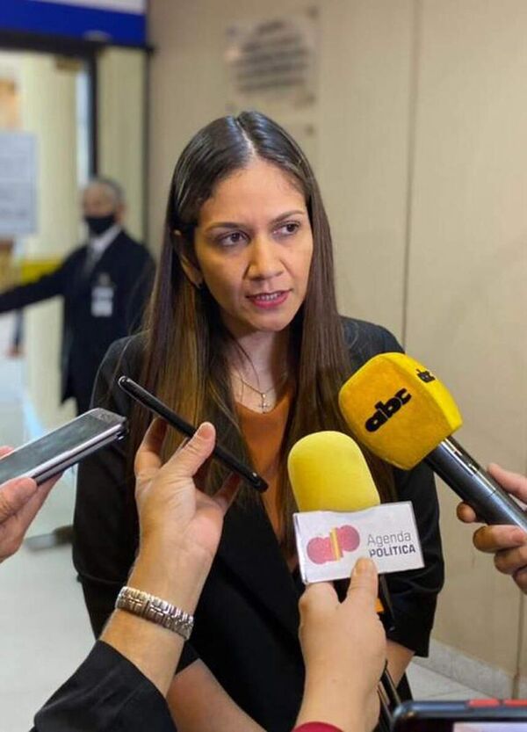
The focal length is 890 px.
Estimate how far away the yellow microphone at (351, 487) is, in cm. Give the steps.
Opposite edges: (296, 442), (399, 704)
Physical size parallel to the image plane ~ 28.4 cm
Size in the image = sqrt((399 - 296)**2 + (704 - 442)**2) = 282 px
Distance = focal length * physical size / size in the image = 890 * 28.4 / 282 = 89.6 cm
